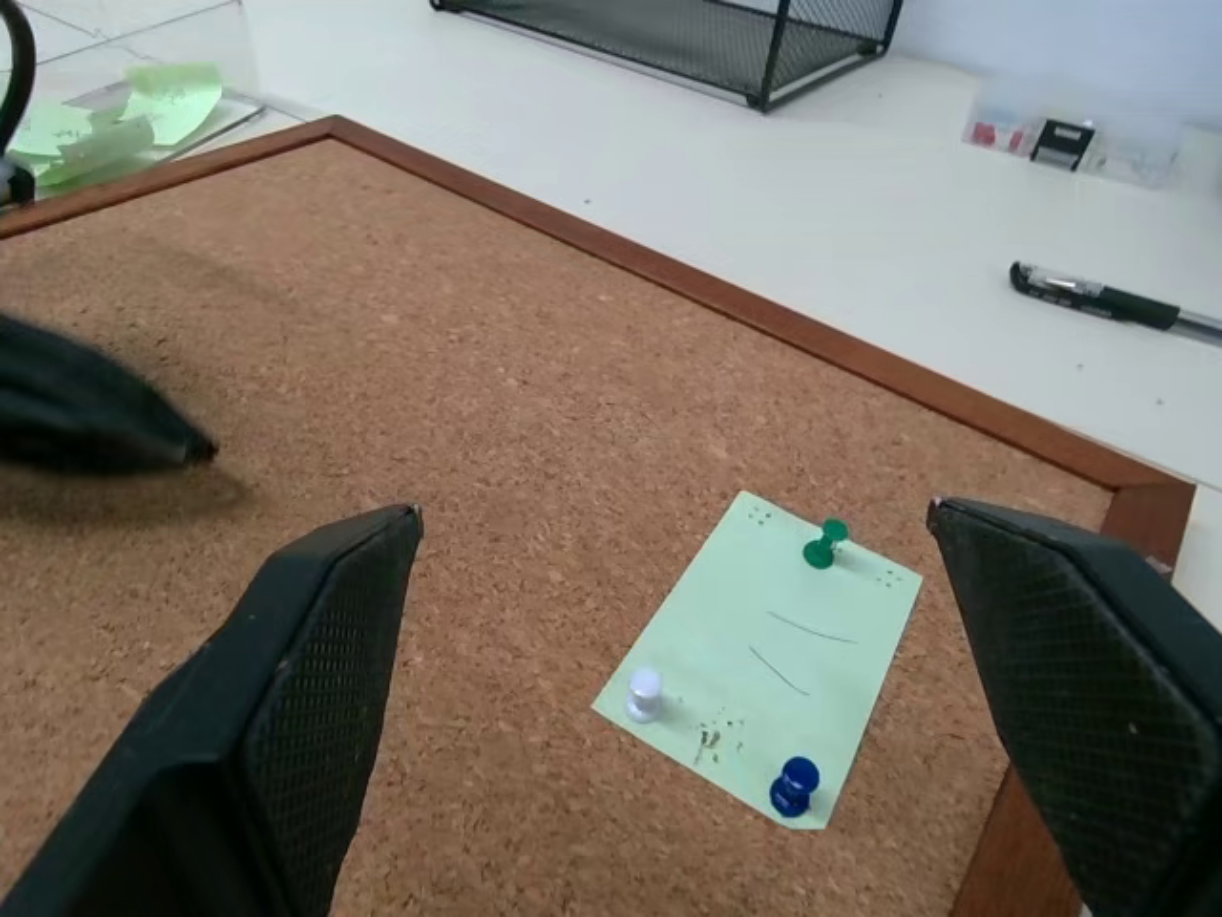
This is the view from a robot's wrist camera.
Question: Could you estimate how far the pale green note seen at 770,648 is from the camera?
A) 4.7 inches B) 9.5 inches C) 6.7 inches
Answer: C)

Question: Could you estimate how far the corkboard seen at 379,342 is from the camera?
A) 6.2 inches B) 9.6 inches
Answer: B)

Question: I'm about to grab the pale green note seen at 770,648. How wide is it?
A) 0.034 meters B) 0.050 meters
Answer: B)

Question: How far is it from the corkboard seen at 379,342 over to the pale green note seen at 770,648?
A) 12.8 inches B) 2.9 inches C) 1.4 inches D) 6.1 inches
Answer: D)

